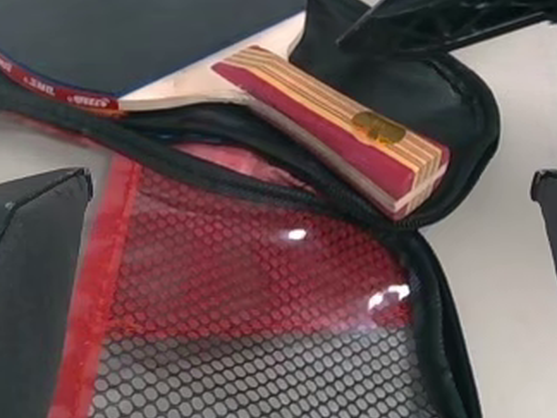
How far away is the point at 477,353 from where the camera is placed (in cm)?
23.4

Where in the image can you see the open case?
(461, 117)

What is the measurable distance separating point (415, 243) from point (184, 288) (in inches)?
3.26

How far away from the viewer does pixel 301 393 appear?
209 mm

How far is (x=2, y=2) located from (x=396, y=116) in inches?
7.34

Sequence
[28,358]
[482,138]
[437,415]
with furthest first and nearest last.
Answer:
[482,138] > [437,415] > [28,358]

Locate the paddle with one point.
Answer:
(174, 18)

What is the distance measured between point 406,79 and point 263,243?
0.375ft

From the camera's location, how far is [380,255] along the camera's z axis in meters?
0.243

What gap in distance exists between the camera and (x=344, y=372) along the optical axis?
21.8 cm

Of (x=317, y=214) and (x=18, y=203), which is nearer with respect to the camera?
(x=18, y=203)

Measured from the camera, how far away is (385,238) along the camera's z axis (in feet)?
0.807

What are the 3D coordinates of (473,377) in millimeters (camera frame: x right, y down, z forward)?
(60, 51, 216)

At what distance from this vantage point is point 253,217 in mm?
241

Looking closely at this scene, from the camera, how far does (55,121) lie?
0.258m

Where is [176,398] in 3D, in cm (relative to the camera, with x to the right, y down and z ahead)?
(-2.8, 5.2, 19.2)

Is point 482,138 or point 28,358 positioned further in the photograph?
point 482,138

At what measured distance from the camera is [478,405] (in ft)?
0.694

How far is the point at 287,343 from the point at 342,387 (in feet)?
0.070
